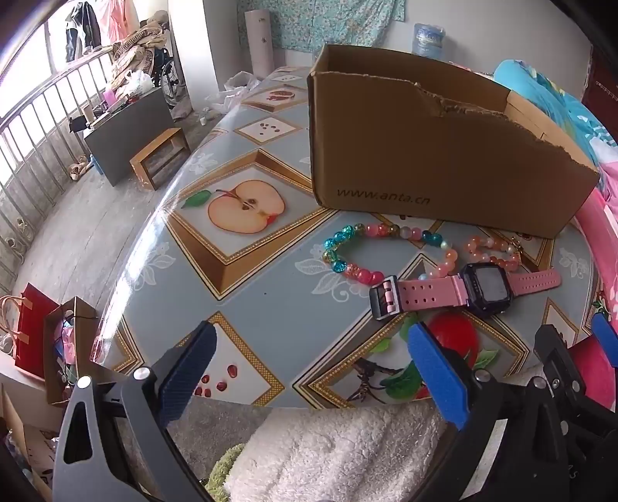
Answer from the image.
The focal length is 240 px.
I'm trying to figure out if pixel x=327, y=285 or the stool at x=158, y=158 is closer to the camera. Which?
Pixel x=327, y=285.

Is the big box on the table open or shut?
It's open.

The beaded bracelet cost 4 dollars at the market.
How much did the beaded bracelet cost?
4 dollars.

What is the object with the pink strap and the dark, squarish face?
It is a wristwatch.

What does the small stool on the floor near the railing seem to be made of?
It seems to be made of wood.

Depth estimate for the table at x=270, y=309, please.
15.2cm.

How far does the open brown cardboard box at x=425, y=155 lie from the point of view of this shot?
13.5cm.

